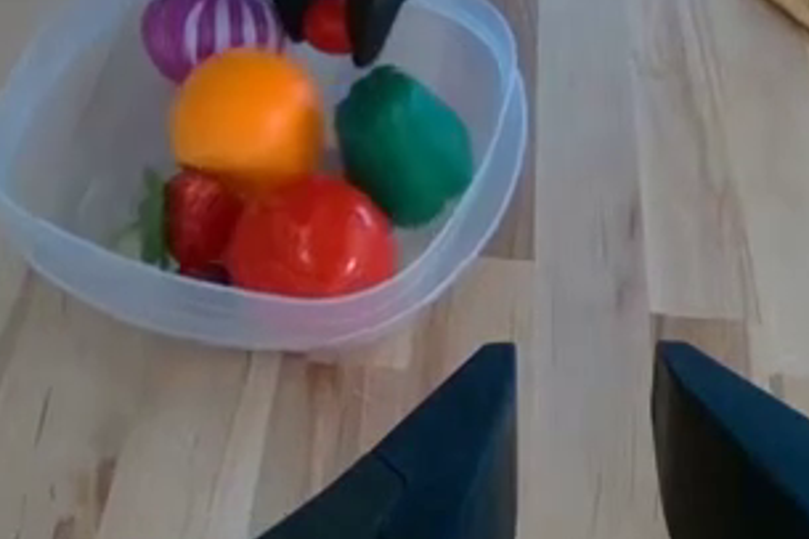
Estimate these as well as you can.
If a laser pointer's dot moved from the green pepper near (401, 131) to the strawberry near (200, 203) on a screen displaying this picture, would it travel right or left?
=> left
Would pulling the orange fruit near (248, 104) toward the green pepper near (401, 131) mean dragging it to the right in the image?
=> yes
